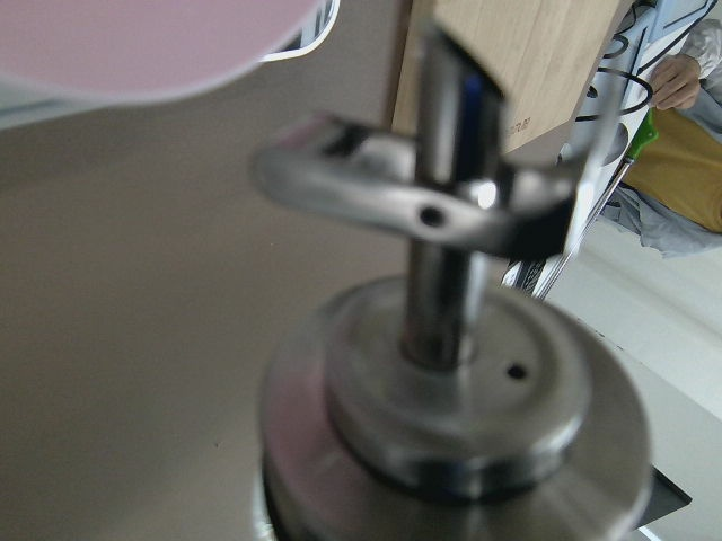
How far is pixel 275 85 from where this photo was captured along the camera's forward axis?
0.24 metres

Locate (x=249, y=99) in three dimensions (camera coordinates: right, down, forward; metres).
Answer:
(-0.051, -0.077, 0.239)

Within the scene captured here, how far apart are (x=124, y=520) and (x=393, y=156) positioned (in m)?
0.38

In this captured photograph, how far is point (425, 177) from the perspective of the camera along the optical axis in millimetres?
107

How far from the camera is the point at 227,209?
0.27 meters

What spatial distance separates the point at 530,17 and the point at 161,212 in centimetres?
26.0

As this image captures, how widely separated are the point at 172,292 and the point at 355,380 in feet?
0.58

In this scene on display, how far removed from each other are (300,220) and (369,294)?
17.4 cm

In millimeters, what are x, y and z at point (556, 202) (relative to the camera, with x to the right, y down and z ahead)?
(38, -13, 103)

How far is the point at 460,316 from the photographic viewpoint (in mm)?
123

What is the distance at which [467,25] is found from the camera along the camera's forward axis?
0.29m

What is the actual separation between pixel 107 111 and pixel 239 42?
0.14 metres

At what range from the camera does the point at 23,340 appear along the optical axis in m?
0.23

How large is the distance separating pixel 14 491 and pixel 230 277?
0.529 ft

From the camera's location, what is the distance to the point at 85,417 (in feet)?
0.93

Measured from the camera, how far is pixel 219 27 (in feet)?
0.26

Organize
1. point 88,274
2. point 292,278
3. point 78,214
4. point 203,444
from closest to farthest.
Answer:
point 78,214
point 88,274
point 292,278
point 203,444

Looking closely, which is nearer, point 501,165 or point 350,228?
point 501,165

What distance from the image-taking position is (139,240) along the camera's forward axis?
0.24 meters

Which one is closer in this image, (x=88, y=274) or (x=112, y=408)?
(x=88, y=274)

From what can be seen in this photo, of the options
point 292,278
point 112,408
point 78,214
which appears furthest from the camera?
point 292,278

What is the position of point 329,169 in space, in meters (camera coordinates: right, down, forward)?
(-0.007, -0.020, 0.107)
